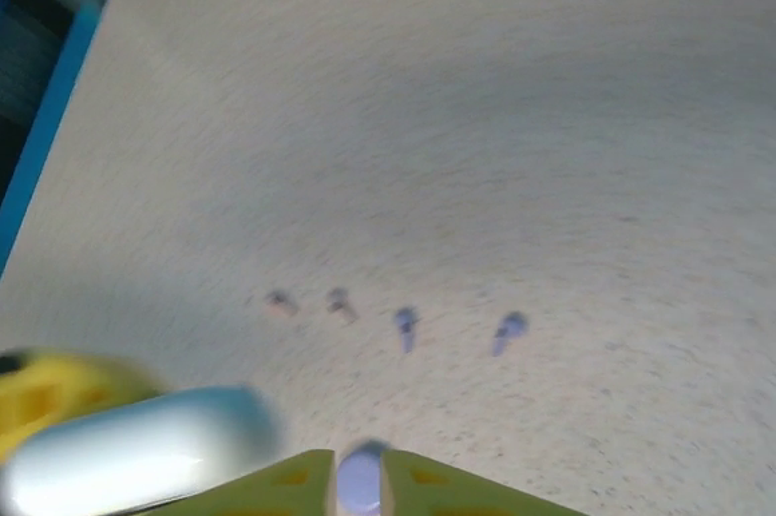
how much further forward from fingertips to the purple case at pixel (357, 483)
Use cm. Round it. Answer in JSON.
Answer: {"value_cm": 22}
